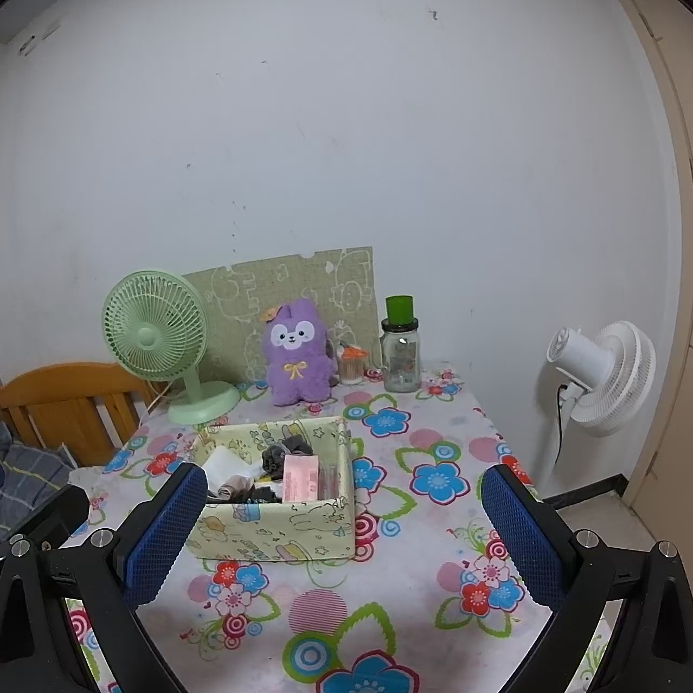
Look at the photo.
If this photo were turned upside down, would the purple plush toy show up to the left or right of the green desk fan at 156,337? Left.
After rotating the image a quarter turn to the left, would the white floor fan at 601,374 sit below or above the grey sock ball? Above.
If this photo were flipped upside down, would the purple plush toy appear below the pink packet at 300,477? Yes.
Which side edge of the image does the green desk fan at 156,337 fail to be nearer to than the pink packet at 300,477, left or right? Right.
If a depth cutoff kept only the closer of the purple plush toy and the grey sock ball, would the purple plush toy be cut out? Yes.
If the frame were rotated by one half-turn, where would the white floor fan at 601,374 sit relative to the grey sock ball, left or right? Left.
